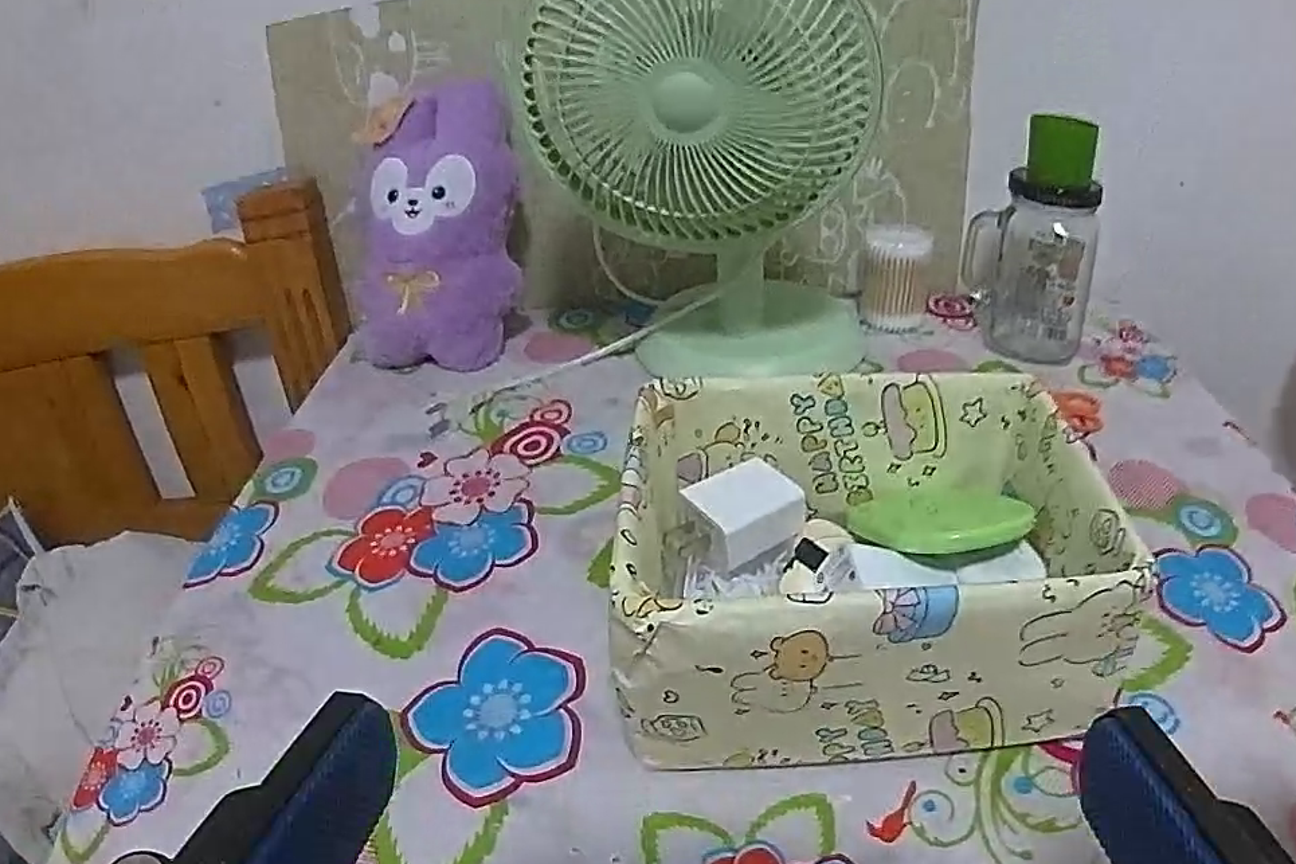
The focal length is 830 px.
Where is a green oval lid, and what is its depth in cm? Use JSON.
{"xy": [939, 528], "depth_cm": 33.8}
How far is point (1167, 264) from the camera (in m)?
0.73
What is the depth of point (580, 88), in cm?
43.1
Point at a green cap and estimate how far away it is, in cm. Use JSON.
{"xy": [1061, 151], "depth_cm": 52.5}
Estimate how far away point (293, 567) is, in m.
0.43
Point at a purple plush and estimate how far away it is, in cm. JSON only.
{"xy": [434, 225], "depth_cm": 57.0}
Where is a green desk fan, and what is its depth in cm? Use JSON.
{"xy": [704, 118], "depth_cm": 42.5}
